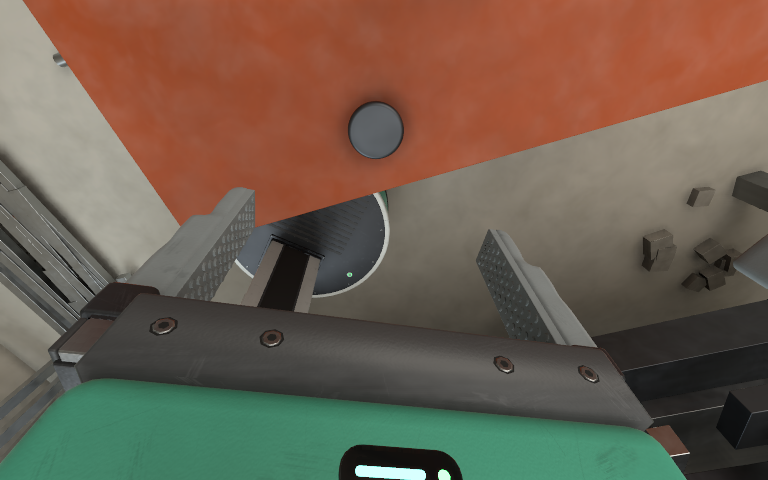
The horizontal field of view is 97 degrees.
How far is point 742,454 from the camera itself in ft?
3.272

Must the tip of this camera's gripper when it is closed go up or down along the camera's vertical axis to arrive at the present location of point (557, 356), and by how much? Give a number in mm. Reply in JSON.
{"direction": "down", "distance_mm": 34}

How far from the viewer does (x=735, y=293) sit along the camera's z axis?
5.577 feet

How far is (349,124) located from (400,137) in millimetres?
51

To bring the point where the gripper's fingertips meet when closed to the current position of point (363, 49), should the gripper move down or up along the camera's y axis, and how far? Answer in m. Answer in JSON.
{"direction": "up", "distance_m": 0.171}

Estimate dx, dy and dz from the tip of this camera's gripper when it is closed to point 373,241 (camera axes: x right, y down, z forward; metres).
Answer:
(-0.031, 0.011, 1.008)

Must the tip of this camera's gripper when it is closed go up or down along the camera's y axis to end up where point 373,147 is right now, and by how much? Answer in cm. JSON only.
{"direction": "up", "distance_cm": 8.7}

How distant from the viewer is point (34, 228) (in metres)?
1.329

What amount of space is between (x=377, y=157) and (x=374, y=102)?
0.173 ft

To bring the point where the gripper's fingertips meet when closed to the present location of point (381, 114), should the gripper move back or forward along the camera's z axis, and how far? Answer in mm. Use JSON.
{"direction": "forward", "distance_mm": 161}

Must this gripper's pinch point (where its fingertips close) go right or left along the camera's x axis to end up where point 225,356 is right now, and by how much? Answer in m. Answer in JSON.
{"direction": "left", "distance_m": 0.025}

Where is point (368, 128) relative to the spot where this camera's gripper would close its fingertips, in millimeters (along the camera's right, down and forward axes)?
(-10, -103, 167)

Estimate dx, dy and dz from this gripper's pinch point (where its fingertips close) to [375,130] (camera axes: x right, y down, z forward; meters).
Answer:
(-0.003, -0.101, 0.168)

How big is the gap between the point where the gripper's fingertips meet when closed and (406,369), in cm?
10.1

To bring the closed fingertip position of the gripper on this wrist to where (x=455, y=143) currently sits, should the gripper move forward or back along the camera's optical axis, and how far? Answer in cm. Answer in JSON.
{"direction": "forward", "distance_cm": 19.9}

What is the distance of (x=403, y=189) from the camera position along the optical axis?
1.366 meters

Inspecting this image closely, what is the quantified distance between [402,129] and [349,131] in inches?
2.05

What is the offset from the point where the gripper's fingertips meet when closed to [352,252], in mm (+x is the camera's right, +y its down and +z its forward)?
(-105, 50, 1028)

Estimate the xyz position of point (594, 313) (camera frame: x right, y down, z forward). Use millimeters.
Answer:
(1082, 378, 1745)

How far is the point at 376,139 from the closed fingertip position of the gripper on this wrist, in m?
0.197
